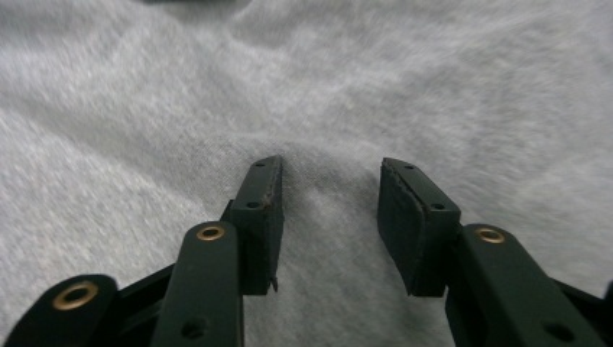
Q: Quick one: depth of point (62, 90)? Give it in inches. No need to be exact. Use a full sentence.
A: Measured from the camera, point (62, 90) is 5 inches away.
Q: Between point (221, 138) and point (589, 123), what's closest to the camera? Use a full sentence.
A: Of point (221, 138) and point (589, 123), the lower depth value goes to point (221, 138).
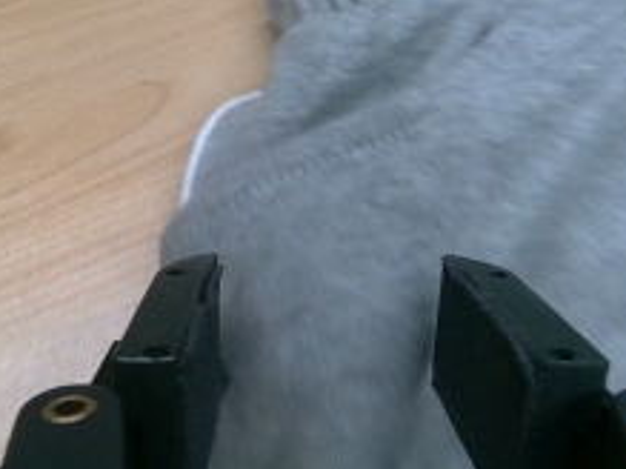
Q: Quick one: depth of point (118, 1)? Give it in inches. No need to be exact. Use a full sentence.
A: Measured from the camera, point (118, 1) is 7 inches away.
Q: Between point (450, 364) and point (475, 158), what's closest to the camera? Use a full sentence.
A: Of point (450, 364) and point (475, 158), the lower depth value goes to point (450, 364).
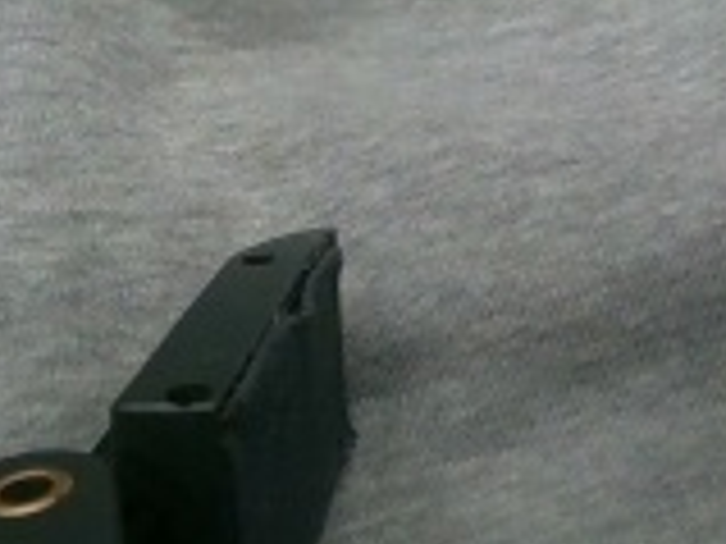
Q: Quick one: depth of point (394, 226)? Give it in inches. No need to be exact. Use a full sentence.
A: Measured from the camera, point (394, 226) is 4 inches away.
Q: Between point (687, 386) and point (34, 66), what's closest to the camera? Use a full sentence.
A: Of point (687, 386) and point (34, 66), the lower depth value goes to point (687, 386).
